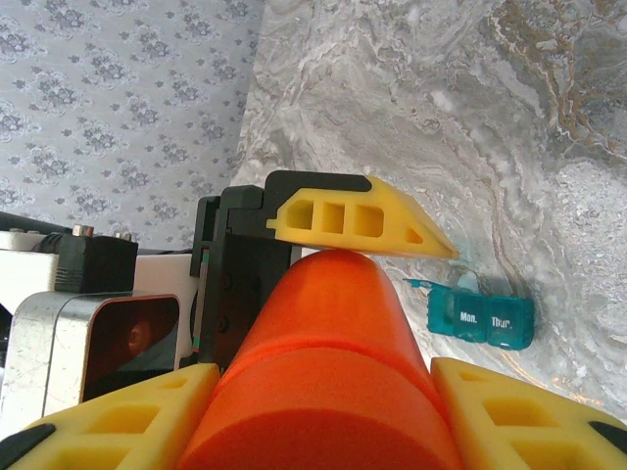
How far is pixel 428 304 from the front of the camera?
1.147 feet

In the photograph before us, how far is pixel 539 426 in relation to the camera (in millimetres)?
67

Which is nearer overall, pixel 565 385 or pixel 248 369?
pixel 248 369

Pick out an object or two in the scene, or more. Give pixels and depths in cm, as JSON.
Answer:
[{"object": "pill box", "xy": [480, 317], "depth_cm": 30.9}]

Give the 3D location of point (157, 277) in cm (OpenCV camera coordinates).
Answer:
(-6.0, 1.6, 14.4)

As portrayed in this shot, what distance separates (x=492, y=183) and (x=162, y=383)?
32.3 centimetres

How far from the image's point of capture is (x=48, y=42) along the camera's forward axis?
1.883 ft

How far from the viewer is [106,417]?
0.071m

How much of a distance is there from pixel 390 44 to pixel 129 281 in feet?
1.376

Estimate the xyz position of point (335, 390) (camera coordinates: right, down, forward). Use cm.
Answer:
(0.3, 2.4, 5.8)

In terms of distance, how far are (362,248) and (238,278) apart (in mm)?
57

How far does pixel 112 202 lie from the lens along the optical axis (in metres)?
0.693

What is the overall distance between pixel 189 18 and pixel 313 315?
0.744 meters

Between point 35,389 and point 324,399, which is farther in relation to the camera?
point 35,389

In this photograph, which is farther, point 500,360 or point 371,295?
point 500,360

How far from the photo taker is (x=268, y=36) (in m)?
0.659

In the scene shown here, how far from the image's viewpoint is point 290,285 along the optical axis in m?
0.116

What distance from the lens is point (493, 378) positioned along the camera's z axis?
79 mm
